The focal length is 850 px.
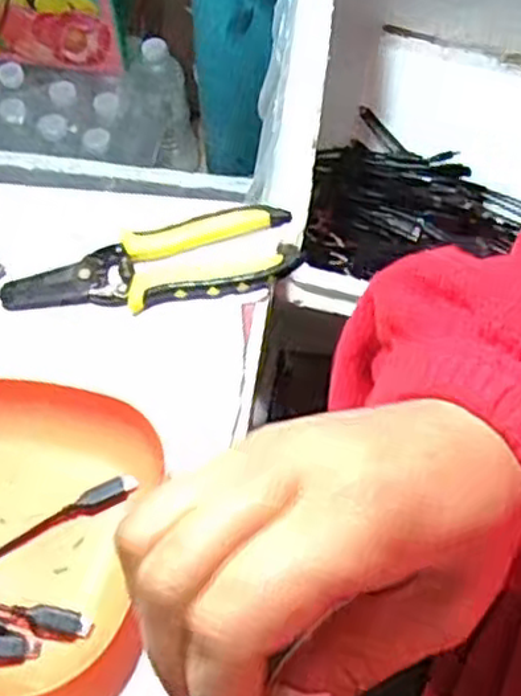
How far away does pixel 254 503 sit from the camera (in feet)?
0.709

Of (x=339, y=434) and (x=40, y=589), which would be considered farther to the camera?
(x=40, y=589)

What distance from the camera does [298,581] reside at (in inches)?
8.01

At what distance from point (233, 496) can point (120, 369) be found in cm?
26.3

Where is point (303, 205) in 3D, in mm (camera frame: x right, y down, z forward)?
(29, -94, 548)

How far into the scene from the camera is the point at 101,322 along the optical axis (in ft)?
1.601

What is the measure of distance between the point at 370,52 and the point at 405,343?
1.875 ft

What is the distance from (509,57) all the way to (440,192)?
0.675 feet

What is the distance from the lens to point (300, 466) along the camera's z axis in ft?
0.719

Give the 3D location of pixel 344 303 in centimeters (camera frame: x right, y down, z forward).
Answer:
(5.5, -2.9, 54.3)

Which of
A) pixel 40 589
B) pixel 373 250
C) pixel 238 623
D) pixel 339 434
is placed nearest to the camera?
pixel 238 623

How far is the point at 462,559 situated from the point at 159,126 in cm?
92.4

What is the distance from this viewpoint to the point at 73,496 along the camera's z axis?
0.436m

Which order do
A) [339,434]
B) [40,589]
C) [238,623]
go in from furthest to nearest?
[40,589] → [339,434] → [238,623]

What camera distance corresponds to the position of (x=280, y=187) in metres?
0.572

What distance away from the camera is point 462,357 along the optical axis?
0.869ft

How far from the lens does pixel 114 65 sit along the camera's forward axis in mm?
988

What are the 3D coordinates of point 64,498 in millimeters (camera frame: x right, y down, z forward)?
(-95, 72, 436)

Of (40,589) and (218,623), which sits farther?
(40,589)

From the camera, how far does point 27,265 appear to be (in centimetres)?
50.9

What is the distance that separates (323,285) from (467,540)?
327 millimetres

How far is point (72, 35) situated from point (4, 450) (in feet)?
2.224

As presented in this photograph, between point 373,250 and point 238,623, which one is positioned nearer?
point 238,623
